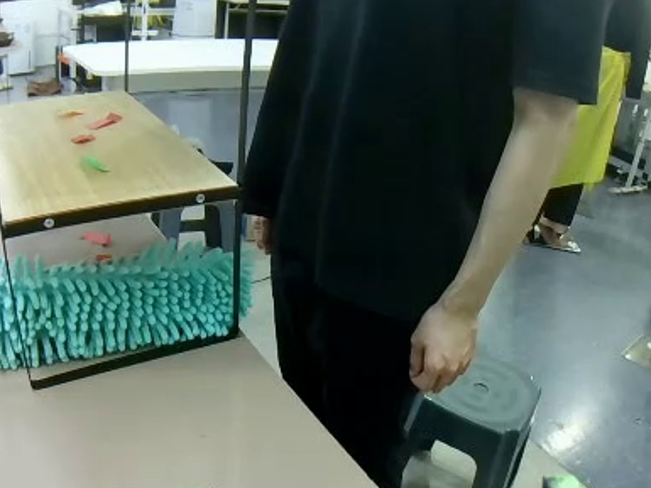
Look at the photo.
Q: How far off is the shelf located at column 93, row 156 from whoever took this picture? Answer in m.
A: Approximately 0.563 meters
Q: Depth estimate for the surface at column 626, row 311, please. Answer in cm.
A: Approximately 260.2 centimeters
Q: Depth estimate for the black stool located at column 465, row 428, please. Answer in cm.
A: Approximately 118.4 centimeters
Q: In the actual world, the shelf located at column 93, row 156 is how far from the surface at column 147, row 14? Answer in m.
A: Approximately 4.891 meters
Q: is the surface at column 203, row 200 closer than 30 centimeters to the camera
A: No
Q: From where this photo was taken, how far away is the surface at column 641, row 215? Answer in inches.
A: Approximately 154.6 inches
